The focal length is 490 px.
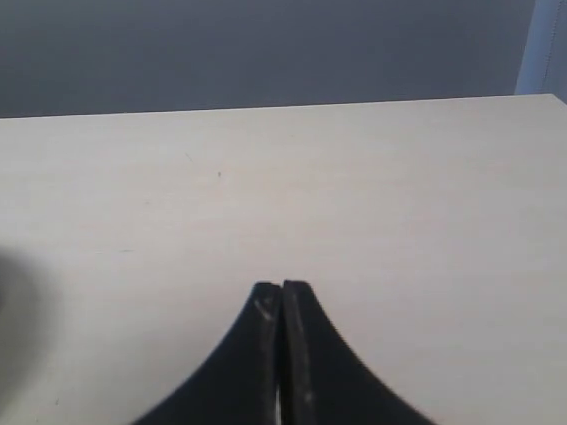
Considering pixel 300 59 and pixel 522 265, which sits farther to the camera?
pixel 300 59

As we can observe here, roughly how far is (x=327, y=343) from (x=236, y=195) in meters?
0.374

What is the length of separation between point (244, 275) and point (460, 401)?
164mm

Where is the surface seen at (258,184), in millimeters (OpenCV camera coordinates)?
(-24, -27, 470)

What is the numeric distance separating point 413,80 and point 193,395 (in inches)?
35.80

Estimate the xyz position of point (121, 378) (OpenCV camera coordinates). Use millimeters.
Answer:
(-96, 99, 302)

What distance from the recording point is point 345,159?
503 millimetres

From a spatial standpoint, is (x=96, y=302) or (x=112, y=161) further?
(x=112, y=161)

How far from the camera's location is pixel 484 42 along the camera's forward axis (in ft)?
2.820

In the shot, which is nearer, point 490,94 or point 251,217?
point 251,217

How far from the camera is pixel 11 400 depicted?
292 millimetres

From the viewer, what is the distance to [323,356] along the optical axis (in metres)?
0.084

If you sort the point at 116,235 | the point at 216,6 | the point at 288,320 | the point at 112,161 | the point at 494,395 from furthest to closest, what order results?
the point at 216,6, the point at 112,161, the point at 116,235, the point at 494,395, the point at 288,320

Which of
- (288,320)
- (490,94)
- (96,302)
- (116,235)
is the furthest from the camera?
(490,94)

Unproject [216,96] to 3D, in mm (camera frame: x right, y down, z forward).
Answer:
(-125, -217, 911)

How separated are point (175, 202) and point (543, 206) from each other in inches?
12.66

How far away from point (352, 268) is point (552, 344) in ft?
0.443

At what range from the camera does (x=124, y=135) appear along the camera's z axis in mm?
565

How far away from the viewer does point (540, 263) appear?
0.368 m

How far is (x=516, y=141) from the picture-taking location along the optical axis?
0.519 metres

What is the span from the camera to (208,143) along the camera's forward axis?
0.542m

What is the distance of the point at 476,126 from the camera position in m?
0.552

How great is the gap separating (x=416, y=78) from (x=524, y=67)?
7.69 inches
